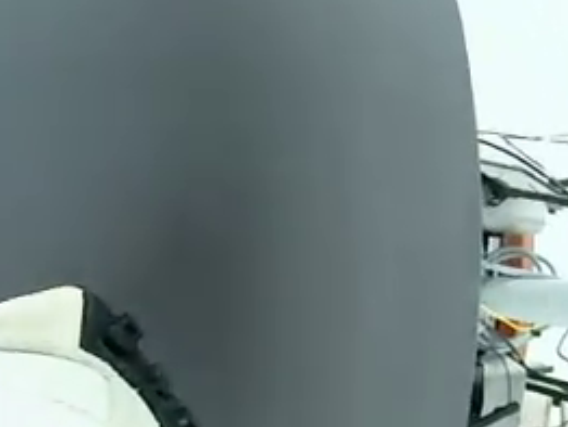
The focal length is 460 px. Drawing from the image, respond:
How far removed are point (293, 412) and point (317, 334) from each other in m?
0.069

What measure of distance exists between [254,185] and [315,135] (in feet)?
0.234

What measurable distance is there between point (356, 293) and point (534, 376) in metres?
1.140

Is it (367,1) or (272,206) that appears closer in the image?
(272,206)

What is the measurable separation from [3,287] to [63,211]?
0.074 meters

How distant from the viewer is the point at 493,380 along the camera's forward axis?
95.5 centimetres

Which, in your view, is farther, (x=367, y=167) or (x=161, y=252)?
(x=367, y=167)

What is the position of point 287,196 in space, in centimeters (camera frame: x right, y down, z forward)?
(0.3, -1.4, 37.3)

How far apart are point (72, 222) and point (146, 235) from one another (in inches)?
2.23

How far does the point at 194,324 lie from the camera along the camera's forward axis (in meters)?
0.336

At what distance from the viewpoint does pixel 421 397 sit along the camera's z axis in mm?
402

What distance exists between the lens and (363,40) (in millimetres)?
419

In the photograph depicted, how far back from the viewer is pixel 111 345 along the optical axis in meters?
0.111

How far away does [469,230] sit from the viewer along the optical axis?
437mm

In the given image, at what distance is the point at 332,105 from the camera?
39.8 cm

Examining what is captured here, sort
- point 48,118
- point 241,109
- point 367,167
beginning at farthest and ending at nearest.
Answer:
point 367,167 > point 241,109 > point 48,118

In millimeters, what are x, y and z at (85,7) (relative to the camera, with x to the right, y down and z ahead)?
(-156, -180, 334)

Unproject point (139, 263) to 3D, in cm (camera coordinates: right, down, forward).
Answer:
(-10.7, 3.6, 32.7)

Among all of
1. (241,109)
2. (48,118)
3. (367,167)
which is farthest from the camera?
(367,167)

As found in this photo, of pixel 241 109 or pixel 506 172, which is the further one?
pixel 506 172

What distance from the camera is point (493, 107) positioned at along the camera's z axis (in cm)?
151.0

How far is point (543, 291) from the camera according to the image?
79.2 cm

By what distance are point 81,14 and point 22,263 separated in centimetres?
21.3
